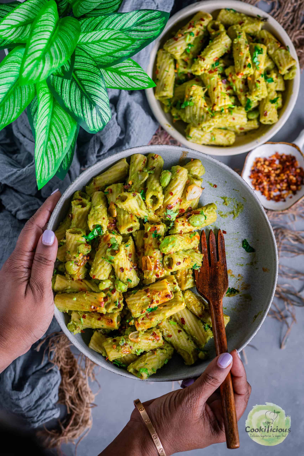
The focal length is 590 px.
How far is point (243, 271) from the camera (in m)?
0.625
